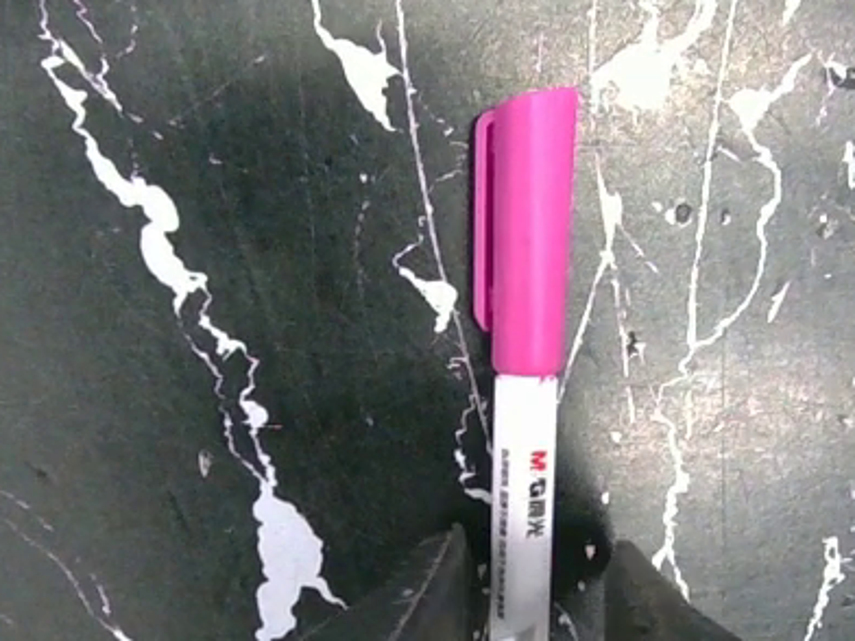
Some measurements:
<question>I want to know how far the purple cap at (524, 136) is from the camera.</question>
<answer>12 cm.</answer>
<question>Before I go further, how long is the purple cap at (524, 136)?</question>
<answer>4 cm.</answer>
